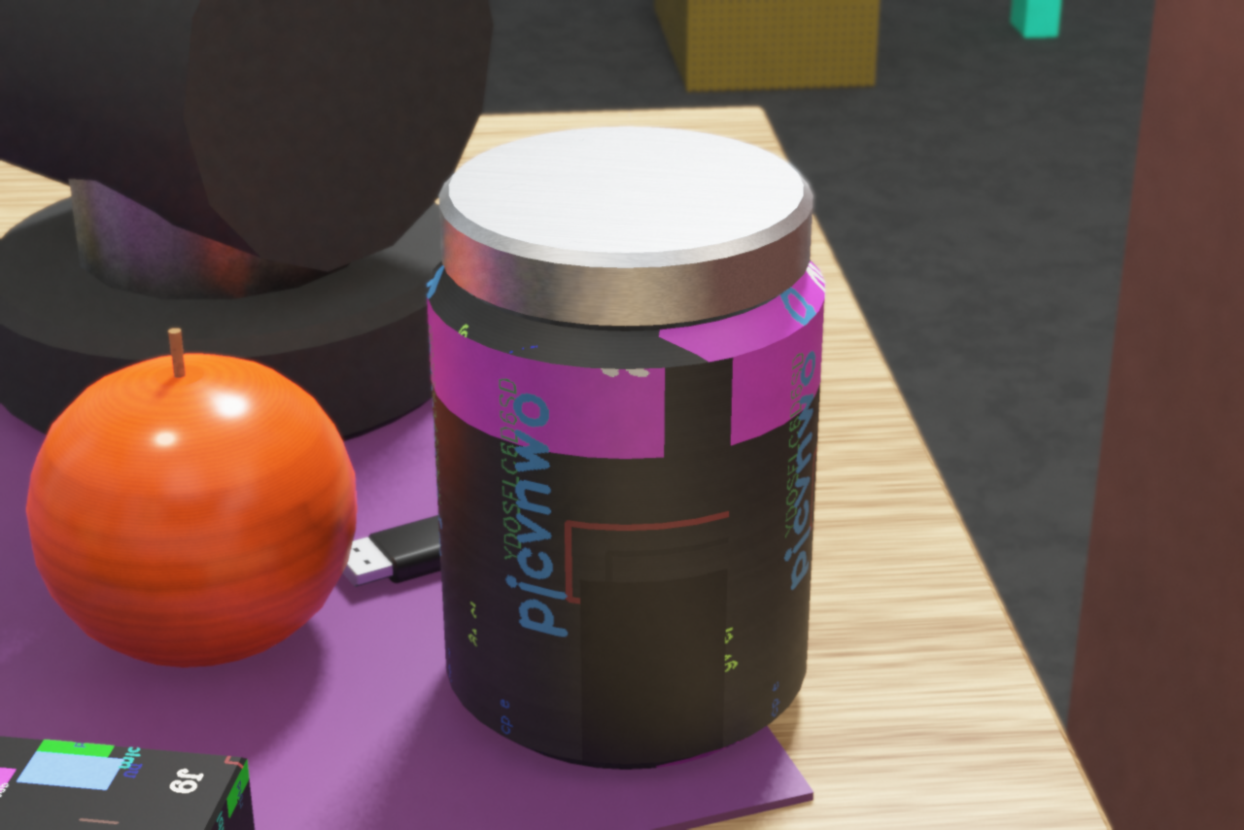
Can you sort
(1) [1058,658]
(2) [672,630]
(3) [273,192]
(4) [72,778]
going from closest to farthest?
(4) [72,778] → (2) [672,630] → (3) [273,192] → (1) [1058,658]

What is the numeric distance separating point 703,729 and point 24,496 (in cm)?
20.0

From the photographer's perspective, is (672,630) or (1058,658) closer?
(672,630)

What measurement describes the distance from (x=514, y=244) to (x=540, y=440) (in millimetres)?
36

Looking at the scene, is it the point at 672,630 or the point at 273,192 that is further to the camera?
the point at 273,192

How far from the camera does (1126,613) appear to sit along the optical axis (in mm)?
843

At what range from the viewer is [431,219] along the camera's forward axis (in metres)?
0.565

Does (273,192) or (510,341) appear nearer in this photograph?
(510,341)

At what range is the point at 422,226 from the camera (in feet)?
1.837

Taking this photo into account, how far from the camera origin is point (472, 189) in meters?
0.371

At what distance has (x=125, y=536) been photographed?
1.284 feet

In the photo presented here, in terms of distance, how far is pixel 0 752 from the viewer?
353 millimetres

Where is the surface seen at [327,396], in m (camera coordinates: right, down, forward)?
(-0.075, -0.005, 0.506)

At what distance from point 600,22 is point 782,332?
11.670ft

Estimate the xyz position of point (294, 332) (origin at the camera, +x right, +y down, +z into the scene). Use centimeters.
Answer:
(-8.2, -2.1, 49.9)

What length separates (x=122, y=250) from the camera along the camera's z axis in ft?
1.688

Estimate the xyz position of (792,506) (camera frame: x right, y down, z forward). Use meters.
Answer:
(0.033, 0.018, 0.381)

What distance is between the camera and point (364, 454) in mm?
513

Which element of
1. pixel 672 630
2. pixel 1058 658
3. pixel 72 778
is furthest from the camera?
pixel 1058 658

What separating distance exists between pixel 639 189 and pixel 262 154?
0.139m

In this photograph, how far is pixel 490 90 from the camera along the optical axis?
3.463 m

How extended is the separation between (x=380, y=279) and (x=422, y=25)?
68 millimetres

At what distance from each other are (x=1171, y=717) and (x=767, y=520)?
0.473 metres
